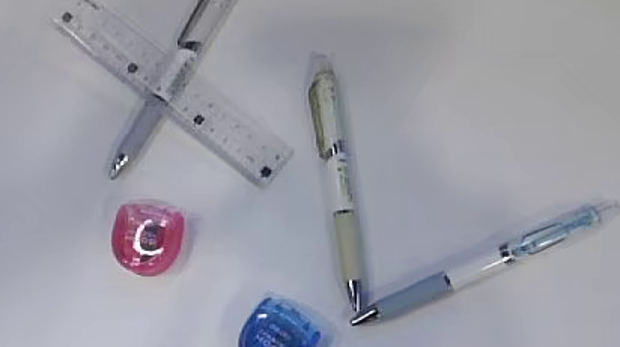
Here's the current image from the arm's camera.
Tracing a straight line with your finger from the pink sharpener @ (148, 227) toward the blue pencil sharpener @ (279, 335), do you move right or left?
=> Right
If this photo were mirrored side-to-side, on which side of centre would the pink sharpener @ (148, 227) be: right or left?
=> Right
